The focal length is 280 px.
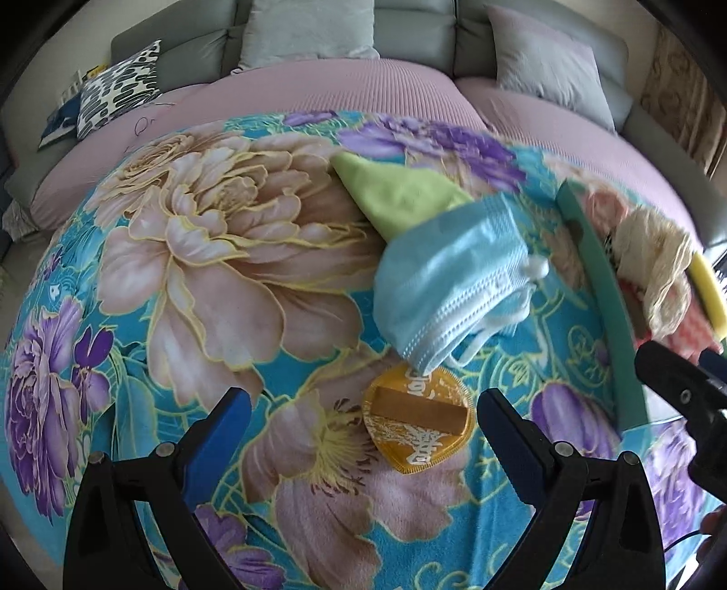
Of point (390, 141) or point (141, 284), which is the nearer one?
point (141, 284)

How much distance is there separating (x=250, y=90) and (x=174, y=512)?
0.58m

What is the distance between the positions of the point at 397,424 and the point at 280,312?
0.09m

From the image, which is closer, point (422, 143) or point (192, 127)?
point (422, 143)

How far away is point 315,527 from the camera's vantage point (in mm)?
99

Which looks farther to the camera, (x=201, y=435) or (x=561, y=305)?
(x=561, y=305)

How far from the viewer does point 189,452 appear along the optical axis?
0.211ft

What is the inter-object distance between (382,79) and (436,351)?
51.5cm

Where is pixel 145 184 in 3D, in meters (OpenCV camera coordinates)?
(-0.241, -0.143, 0.216)

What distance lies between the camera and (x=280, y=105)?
1.047ft

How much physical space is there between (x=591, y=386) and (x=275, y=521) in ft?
0.65

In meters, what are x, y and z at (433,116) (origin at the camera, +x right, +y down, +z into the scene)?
(0.101, -0.278, 0.316)

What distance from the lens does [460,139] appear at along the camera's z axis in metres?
0.26

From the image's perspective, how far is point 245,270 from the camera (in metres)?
0.17

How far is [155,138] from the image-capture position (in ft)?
1.02

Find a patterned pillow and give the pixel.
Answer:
(120, 89)

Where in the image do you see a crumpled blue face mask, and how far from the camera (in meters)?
[454,282], 0.113 meters

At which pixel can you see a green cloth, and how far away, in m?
(400, 191), 0.176 m

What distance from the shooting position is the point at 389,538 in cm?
9.7

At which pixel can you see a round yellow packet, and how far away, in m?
[418,422], 0.112 m

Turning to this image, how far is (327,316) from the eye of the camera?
15.2 cm
